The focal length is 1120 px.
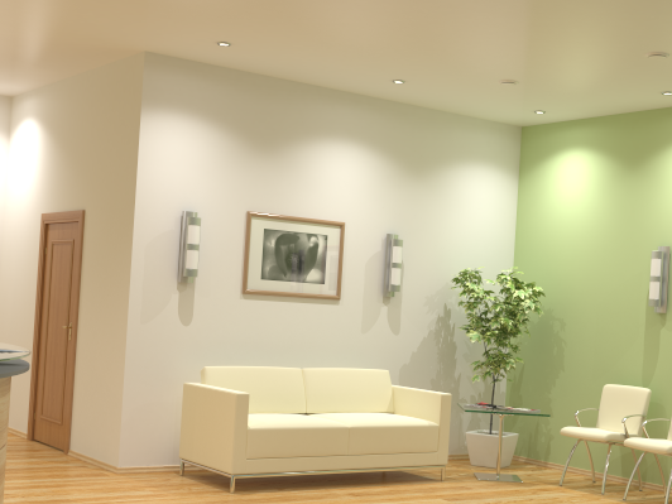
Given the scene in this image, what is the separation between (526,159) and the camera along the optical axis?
1122 centimetres

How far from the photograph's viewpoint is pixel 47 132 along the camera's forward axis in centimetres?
1076

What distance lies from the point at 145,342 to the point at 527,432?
158 inches

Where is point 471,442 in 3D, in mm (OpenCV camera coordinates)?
(1276, 1792, 10411)

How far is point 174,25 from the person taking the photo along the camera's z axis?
26.7 feet

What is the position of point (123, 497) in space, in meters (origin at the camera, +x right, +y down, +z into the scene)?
(-1.49, 1.72, 7.87)

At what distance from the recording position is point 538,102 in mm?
10007

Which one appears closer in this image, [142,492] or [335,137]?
[142,492]

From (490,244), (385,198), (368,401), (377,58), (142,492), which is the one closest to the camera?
(142,492)

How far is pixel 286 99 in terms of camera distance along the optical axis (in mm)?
9762

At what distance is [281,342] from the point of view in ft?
31.9

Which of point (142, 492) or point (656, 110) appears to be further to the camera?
point (656, 110)

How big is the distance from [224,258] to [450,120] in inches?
110

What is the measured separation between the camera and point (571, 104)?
9.95m

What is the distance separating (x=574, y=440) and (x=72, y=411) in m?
4.56

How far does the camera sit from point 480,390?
11.0m

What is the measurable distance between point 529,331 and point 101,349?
4186 millimetres

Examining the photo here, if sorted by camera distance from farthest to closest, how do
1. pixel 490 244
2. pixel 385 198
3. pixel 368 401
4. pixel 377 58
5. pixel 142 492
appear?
pixel 490 244
pixel 385 198
pixel 368 401
pixel 377 58
pixel 142 492

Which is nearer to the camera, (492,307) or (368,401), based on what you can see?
(368,401)

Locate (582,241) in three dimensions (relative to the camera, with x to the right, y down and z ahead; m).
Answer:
(2.33, -0.10, 10.49)

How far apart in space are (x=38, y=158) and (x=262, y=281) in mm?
2797

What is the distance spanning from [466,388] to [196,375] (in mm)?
2945

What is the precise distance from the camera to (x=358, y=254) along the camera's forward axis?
10178 mm
